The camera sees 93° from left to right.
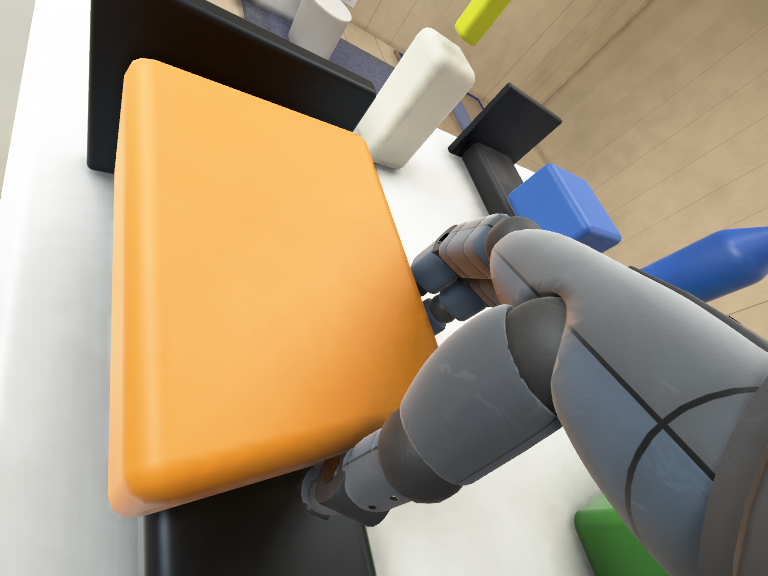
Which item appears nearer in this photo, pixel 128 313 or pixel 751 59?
pixel 128 313

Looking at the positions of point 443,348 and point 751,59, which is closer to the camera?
point 443,348

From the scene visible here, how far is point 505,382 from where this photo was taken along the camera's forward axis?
68 millimetres

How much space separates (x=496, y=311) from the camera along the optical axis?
0.076 meters

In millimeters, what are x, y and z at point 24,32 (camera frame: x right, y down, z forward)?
(-604, -429, 613)

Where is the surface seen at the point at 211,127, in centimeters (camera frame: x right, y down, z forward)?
(-5.8, -5.4, 12.3)

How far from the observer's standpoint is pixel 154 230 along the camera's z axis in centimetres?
9.5

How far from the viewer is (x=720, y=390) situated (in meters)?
0.043

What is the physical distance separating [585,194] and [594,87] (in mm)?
4191

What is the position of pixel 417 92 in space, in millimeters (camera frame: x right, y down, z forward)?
(26, -155, 288)

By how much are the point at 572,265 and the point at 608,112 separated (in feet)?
14.380

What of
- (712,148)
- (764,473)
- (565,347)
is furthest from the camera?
(712,148)

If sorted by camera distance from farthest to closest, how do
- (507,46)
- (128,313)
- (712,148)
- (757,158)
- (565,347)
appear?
(507,46) > (712,148) > (757,158) > (128,313) > (565,347)

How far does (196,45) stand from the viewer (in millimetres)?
149

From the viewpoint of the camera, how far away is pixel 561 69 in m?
3.686

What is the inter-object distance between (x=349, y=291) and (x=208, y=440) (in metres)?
0.060

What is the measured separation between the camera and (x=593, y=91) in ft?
11.915

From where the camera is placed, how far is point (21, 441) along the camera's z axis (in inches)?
5.01

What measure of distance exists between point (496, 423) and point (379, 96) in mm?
320

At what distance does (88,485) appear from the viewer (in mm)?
132

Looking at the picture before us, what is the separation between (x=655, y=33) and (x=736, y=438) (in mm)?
4593

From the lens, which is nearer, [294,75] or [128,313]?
[128,313]

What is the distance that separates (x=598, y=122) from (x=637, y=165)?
2.010 ft
